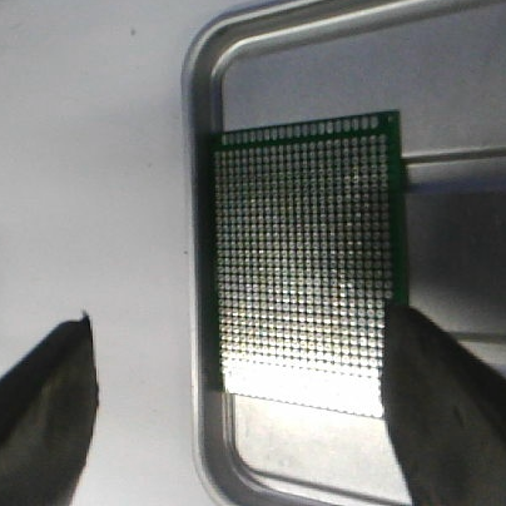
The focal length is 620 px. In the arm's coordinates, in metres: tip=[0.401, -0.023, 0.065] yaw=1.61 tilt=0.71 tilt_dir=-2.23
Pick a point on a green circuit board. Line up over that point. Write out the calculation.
Green circuit board: at (308, 262)
Going straight down, the gripper lands at: (359, 321)
Offset right in the image ≈ -0.013 m
Offset up in the image ≈ 0.016 m
Image right, in the arm's axes = (cos(yaw), sin(yaw)) = (cos(1.61), sin(1.61)) = (-0.039, 0.999)
Image up, in the arm's axes = (-sin(yaw), cos(yaw)) = (-0.999, -0.039)
Move = offset right × image right + offset up × image up = -0.013 × (-0.039, 0.999) + 0.016 × (-0.999, -0.039) = (-0.015, -0.014) m
Goal = tip + move = (0.401, -0.023) + (-0.015, -0.014) = (0.386, -0.037) m
Length of the move = √((-0.015)² + (-0.014)²) = 0.021 m
Already lined up (within 0.02 m)? 0.021 ≥ 0.02, so no
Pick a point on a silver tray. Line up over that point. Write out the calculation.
Silver tray: at (206, 67)
Going straight down, the gripper lands at: (359, 321)
Offset right in the image ≈ -0.045 m
Offset up in the image ≈ 0.076 m
Image right, in the arm's axes = (cos(yaw), sin(yaw)) = (cos(1.61), sin(1.61)) = (-0.039, 0.999)
Image up, in the arm's axes = (-sin(yaw), cos(yaw)) = (-0.999, -0.039)
Move = offset right × image right + offset up × image up = -0.045 × (-0.039, 0.999) + 0.076 × (-0.999, -0.039) = (-0.074, -0.048) m
Goal = tip + move = (0.401, -0.023) + (-0.074, -0.048) = (0.327, -0.071) m
Length of the move = √((-0.074)² + (-0.048)²) = 0.088 m
Already lined up (within 0.02 m)? 0.088 ≥ 0.02, so no
